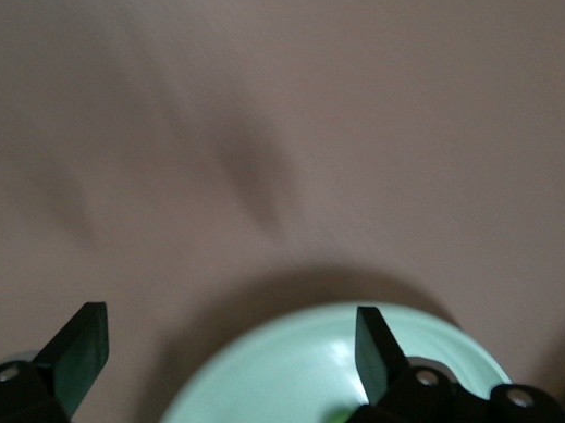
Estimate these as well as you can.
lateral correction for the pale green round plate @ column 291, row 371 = right by 27 mm
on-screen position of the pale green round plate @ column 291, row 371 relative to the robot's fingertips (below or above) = below
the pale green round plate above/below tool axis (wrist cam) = down by 47 mm
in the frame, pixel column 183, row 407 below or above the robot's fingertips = below
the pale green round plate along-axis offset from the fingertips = 46 mm
